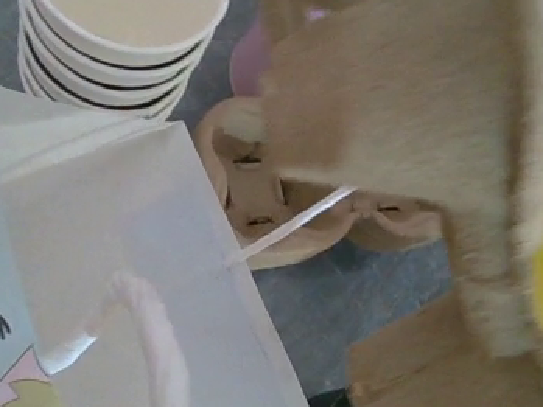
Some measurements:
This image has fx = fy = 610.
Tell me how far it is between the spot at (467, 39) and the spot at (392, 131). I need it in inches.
Around 0.7 inches
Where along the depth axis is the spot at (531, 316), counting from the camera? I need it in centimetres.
Around 10.6 centimetres
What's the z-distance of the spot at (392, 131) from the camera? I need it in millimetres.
Around 99 millimetres
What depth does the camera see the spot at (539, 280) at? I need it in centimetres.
Around 11.4 centimetres
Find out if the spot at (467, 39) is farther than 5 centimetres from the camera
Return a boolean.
True
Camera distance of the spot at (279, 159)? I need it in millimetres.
Around 116 millimetres
